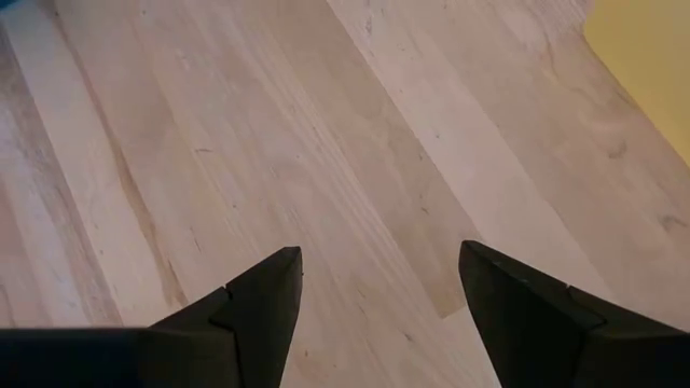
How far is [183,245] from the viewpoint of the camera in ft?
0.786

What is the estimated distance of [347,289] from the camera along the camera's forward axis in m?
0.222

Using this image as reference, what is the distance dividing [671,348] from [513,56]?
23.3 centimetres

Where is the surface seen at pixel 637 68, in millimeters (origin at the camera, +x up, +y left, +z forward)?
(76, -173, 206)

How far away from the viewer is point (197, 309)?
2.55 inches

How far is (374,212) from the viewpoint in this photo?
0.228m

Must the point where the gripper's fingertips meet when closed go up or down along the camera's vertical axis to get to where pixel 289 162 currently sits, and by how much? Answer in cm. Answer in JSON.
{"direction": "up", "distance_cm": 4.2}

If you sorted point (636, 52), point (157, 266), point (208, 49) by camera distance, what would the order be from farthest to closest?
point (208, 49), point (157, 266), point (636, 52)

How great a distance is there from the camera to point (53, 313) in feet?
0.795

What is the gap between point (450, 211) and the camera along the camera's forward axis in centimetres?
22.3

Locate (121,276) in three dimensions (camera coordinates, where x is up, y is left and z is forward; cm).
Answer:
(-5.5, 15.6, 24.1)

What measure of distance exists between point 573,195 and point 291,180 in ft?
0.589

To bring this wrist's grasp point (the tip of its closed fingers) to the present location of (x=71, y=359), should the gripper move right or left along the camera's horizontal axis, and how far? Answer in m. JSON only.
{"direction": "left", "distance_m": 0.039}

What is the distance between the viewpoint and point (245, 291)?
72 millimetres

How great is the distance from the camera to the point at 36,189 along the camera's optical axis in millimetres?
260

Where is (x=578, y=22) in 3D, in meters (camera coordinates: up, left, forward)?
(0.118, -0.156, 0.233)

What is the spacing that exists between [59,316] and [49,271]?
3.4cm

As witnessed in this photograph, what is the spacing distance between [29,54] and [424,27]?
1.027 feet

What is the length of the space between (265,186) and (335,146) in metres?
0.055

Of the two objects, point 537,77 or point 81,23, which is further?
point 81,23

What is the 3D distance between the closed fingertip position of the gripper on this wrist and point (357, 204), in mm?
122

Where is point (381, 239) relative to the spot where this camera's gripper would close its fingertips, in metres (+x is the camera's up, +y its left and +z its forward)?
(-0.009, -0.012, 0.115)

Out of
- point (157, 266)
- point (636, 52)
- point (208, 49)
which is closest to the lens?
point (636, 52)

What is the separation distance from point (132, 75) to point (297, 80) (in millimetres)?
131

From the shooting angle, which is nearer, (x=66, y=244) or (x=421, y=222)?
(x=421, y=222)

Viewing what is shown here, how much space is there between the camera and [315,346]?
219 millimetres

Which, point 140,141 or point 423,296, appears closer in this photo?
point 423,296
